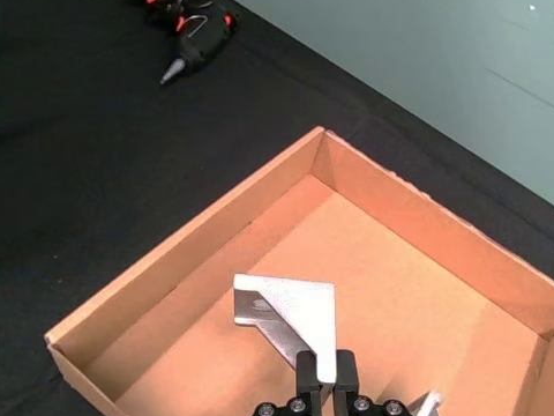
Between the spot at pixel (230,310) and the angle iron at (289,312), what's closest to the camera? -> That would be the angle iron at (289,312).
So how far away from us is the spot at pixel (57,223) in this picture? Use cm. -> Estimated at 25.7 centimeters.
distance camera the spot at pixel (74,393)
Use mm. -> I'd say 204 millimeters.
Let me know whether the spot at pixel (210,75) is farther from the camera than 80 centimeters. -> No.
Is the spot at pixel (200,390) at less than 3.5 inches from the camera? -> No.
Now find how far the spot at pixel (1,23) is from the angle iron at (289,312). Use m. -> It's about 0.349 meters.
